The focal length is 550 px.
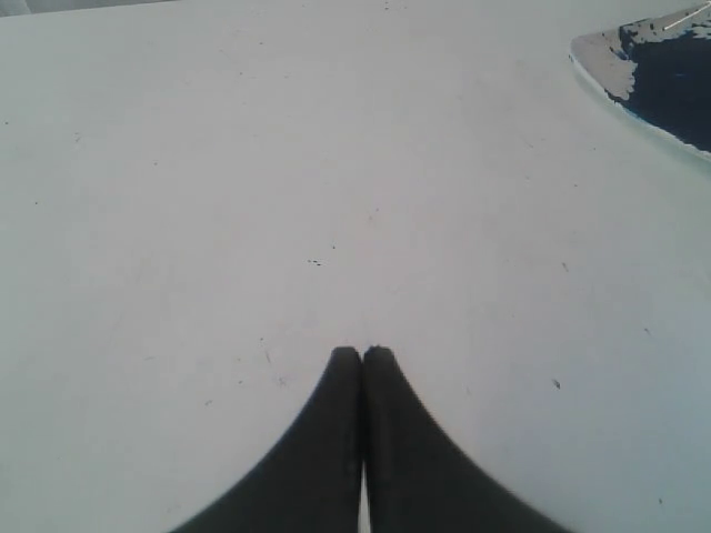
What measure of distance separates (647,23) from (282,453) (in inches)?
20.88

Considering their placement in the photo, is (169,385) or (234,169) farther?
(234,169)

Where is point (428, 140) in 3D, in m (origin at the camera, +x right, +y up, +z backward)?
(0.055, 0.076, -0.410)

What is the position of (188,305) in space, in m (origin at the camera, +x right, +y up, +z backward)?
(-0.093, -0.036, -0.309)

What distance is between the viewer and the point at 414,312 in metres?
0.295

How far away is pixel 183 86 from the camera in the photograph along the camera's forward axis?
49.6 cm

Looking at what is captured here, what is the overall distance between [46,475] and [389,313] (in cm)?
17.5

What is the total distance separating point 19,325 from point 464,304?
0.809 feet

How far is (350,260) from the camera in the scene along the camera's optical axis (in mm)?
326

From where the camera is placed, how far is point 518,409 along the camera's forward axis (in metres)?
0.252

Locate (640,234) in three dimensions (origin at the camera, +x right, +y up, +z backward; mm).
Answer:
(168, 4, -325)

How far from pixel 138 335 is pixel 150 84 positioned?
289mm

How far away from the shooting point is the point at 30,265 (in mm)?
342

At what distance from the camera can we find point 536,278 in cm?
30.7

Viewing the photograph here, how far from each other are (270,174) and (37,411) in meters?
0.204

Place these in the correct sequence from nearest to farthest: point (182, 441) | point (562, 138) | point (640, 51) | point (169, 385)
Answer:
point (182, 441) < point (169, 385) < point (562, 138) < point (640, 51)

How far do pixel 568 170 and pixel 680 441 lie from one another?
0.192 meters

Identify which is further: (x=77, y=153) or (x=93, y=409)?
(x=77, y=153)

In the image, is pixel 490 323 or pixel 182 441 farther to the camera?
pixel 490 323

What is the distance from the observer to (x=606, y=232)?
0.328 meters

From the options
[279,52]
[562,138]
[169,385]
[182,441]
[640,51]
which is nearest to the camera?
[182,441]

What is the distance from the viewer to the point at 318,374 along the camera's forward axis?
0.270 m

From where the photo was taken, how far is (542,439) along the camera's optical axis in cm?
24.1
